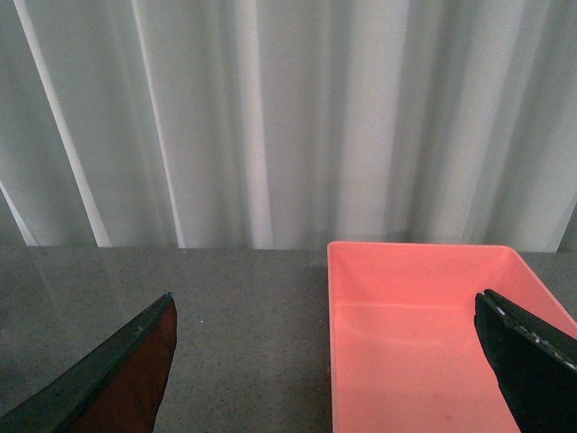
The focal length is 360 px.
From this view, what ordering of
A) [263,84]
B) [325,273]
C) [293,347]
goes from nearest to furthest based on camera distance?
[293,347]
[263,84]
[325,273]

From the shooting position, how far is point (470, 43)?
0.482 meters

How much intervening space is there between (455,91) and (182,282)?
510 millimetres

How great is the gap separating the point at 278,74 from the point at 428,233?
1.236ft

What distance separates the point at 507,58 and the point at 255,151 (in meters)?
0.378

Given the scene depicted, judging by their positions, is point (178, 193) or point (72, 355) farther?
point (178, 193)

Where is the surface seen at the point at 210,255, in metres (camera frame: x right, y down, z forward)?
(-0.142, 0.063, 0.654)

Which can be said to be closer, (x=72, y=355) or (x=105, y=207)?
(x=72, y=355)

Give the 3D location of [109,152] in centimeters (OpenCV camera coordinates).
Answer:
(-30.3, -11.7, 60.4)

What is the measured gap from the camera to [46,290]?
0.579 metres

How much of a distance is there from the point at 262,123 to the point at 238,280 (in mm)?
255

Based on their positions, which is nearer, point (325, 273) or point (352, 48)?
point (352, 48)

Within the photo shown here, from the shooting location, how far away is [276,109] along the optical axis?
549mm

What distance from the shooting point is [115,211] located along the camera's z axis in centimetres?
66.0

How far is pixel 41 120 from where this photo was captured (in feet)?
1.934

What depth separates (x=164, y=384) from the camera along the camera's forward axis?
0.294ft

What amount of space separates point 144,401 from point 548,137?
65.5 centimetres

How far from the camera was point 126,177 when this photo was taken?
63.4 centimetres

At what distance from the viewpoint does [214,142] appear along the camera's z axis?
599 millimetres

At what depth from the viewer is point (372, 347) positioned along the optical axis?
455 mm

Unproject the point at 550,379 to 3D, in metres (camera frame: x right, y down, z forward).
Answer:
(0.054, 0.033, 0.073)

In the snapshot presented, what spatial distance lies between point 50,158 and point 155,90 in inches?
9.94

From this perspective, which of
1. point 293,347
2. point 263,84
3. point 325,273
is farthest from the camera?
point 325,273
